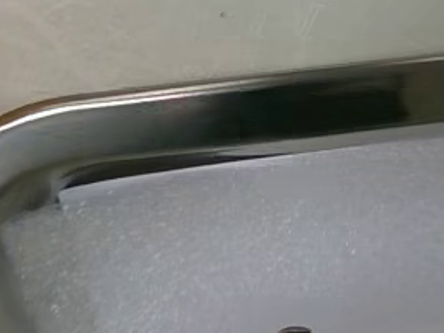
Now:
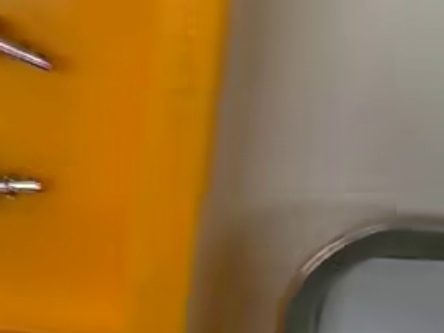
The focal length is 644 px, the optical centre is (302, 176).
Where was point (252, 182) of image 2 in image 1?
out of view
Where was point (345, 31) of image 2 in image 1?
out of view
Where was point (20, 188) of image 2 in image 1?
out of view
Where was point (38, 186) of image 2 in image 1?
out of view
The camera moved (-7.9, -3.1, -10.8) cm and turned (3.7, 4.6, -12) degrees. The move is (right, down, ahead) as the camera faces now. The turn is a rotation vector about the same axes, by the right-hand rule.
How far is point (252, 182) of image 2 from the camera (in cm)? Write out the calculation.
Match in image 1: out of view, so can't triangulate
Depth ≈ 23.5 cm
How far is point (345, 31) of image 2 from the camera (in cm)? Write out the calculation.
Match in image 1: out of view, so can't triangulate
Depth ≈ 22.4 cm
